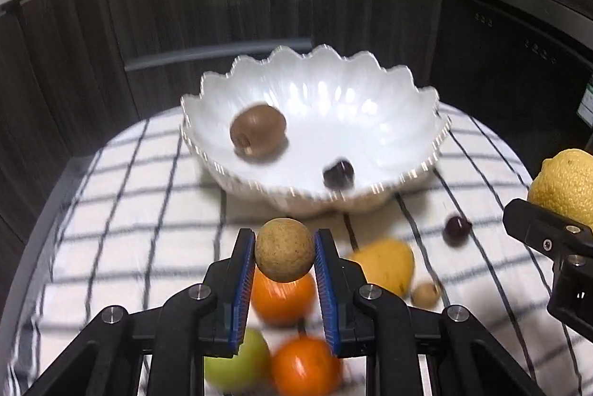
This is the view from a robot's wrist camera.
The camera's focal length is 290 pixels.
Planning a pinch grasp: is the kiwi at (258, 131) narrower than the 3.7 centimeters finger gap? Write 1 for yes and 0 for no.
0
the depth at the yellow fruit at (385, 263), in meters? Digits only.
0.193
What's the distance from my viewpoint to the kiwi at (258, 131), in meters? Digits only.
0.297
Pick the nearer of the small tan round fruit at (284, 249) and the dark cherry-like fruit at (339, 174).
small tan round fruit
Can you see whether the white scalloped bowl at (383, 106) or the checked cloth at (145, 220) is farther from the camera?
white scalloped bowl
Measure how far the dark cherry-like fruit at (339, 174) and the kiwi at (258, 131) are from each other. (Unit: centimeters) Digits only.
9.3
